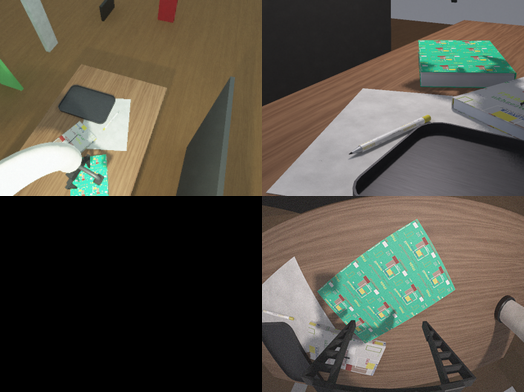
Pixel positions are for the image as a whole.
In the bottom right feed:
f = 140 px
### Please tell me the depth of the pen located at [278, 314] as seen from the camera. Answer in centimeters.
about 28.1 cm

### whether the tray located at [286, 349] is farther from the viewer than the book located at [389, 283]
yes

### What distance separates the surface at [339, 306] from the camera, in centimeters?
about 26.1 cm

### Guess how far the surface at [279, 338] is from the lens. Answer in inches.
about 12.5 in

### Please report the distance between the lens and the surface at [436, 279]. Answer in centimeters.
about 25.4 cm

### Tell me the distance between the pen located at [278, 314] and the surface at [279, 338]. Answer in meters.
about 0.109 m

